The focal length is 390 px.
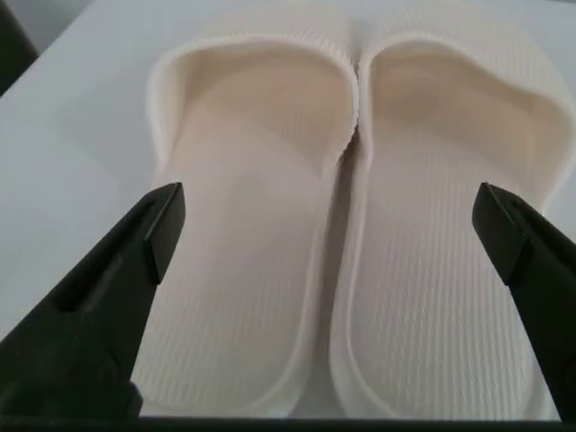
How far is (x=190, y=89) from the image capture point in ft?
0.812

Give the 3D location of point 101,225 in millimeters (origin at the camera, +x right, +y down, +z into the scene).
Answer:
(-101, 5, 216)

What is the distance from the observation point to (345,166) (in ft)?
0.725

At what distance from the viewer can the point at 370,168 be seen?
21.4 cm

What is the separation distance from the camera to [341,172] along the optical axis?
220mm

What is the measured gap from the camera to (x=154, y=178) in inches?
8.94

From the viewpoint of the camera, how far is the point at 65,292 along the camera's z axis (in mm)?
81

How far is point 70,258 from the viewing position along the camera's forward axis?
20.6cm

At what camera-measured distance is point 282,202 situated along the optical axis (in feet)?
0.695

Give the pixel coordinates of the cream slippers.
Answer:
[439,240]

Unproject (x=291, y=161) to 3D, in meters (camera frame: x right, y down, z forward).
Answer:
(0.002, -0.031, 0.223)
